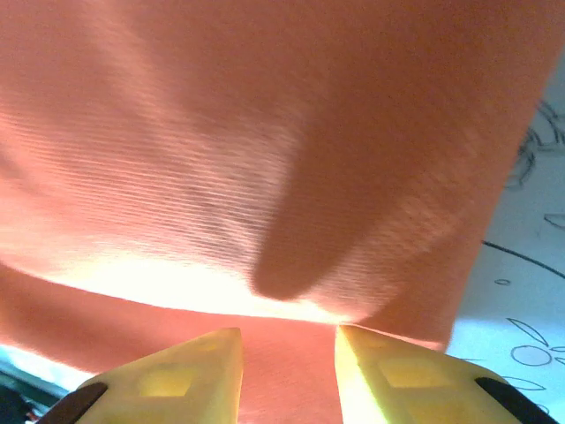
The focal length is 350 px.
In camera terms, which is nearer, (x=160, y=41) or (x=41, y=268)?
(x=160, y=41)

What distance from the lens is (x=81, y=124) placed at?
0.086 m

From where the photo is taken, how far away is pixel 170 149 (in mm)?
83

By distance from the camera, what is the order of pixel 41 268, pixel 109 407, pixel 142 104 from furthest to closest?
pixel 41 268 → pixel 142 104 → pixel 109 407

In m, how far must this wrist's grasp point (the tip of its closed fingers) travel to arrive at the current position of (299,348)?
0.021

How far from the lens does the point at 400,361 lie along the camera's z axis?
71 millimetres

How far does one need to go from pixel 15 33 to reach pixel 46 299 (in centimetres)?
11.9

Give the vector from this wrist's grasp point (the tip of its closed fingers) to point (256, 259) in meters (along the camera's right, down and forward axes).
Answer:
(-0.009, -0.023, 0.000)

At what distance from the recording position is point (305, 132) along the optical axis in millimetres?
72

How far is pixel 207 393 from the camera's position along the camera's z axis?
60mm

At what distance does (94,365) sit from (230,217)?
11.9 cm

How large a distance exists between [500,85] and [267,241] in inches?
2.35

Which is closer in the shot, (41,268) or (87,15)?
(87,15)

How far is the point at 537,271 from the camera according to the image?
76 millimetres

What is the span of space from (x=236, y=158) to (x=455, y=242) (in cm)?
5.4

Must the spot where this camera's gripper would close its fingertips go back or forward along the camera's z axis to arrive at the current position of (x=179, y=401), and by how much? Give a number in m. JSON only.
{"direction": "back", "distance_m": 0.034}

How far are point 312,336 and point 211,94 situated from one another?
0.077 m

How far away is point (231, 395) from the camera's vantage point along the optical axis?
3.04 inches

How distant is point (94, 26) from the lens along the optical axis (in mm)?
72

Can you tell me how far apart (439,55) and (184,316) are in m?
0.115

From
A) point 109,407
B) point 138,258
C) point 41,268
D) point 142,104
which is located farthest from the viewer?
point 41,268

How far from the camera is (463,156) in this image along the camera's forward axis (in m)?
0.068

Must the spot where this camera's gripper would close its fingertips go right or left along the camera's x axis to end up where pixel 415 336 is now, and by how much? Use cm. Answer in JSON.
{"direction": "right", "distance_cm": 3.4}

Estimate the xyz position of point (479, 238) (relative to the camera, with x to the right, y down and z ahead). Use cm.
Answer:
(4.4, 0.6, 7.7)

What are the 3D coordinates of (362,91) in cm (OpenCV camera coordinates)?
(1.5, -2.3, 6.6)

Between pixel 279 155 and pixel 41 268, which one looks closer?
pixel 279 155

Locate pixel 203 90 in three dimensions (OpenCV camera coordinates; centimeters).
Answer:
(-1.8, -2.6, 7.4)
